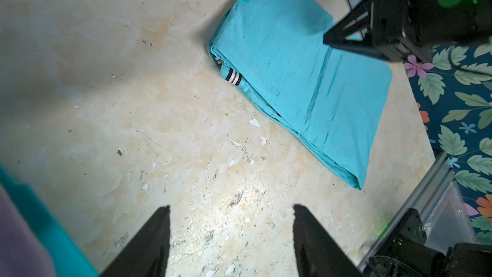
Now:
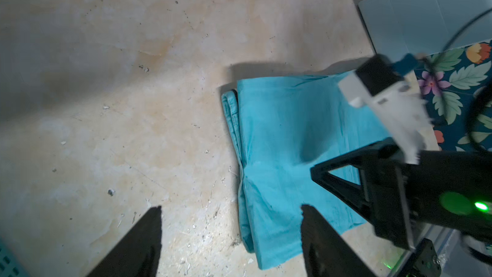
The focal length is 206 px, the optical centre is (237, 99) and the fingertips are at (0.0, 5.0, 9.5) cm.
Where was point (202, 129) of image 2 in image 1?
[201, 99]
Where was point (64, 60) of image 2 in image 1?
[76, 33]
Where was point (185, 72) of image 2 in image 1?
[184, 48]
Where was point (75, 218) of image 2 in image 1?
[89, 173]
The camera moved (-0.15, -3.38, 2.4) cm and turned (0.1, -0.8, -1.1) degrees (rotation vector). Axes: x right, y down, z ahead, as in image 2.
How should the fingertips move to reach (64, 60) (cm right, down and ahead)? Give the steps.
In image 1: (76, 33)
Lens distortion: small, but non-square pixels can throw off triangulation
Estimated depth ≈ 20.0 cm
Right of the camera ≈ -16.8 cm
Down from the camera ≈ -3.6 cm
From the fingertips = (right, down, depth) - fingertips = (-16.8, -3.6, 20.0) - (0.0, 5.0, 9.5) = (-16.8, -8.6, 10.5) cm
Is that point where the fingertips would close? no
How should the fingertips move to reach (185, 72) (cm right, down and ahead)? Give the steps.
In image 1: (184, 48)
Lens distortion: small
Corrected for the turn = (184, 48) rotated by (-0.1, 0.8, 1.1) degrees = (188, 48)
Parallax in y = 48 - 72 = -24 px
Pixels from centre = 48 - 99 = -51 px
Depth = (focal length · move down - pixels from centre · move ahead) / parallax = (206 · (-3.38) - (-51) · 2.4) / (-24) = (-696.28 - (-122.4)) / (-24) = -573.88 / (-24) = 23.9 cm
Right of the camera ≈ -6.0 cm
Down from the camera ≈ -2.9 cm
From the fingertips = (right, down, depth) - fingertips = (-6.0, -2.9, 23.9) - (0.0, 5.0, 9.5) = (-6.0, -7.9, 14.4) cm
Is that point where the fingertips would close? no
